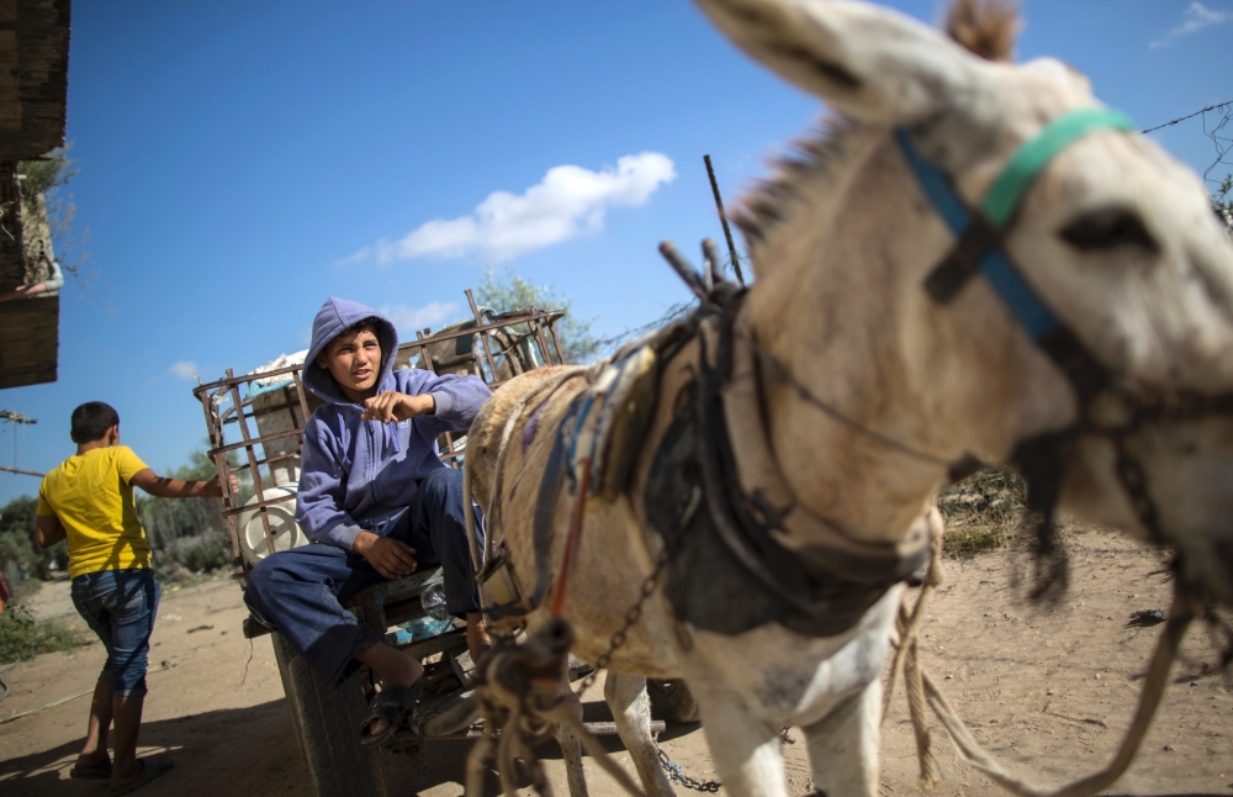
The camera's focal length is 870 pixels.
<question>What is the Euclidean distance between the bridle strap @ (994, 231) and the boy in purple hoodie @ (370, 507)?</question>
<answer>179.7 cm</answer>
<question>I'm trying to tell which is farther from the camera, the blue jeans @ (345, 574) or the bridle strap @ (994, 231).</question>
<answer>the blue jeans</answer>
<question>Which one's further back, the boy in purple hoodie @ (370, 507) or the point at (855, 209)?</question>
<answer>the boy in purple hoodie @ (370, 507)</answer>
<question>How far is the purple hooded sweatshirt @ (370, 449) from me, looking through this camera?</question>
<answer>226.1 cm</answer>
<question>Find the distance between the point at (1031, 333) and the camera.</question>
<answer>86.8 cm</answer>
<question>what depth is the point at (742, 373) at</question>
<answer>113.6 cm</answer>
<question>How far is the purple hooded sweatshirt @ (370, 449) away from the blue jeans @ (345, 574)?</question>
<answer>32.0 cm</answer>
